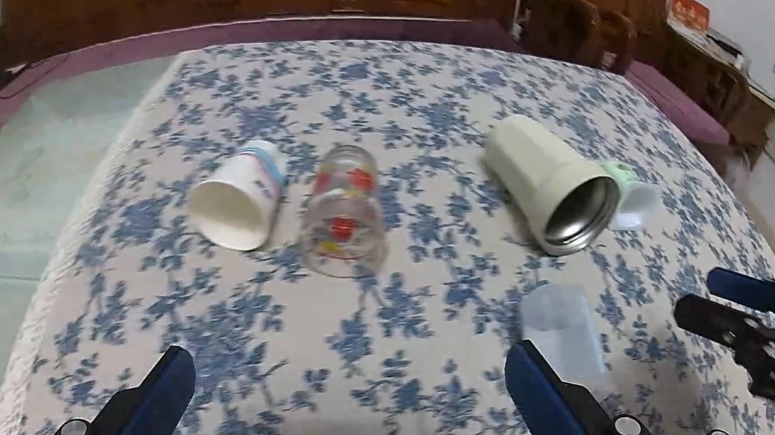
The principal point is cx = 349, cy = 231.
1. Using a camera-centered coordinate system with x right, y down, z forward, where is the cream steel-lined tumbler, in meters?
(0.164, -0.044, 0.286)
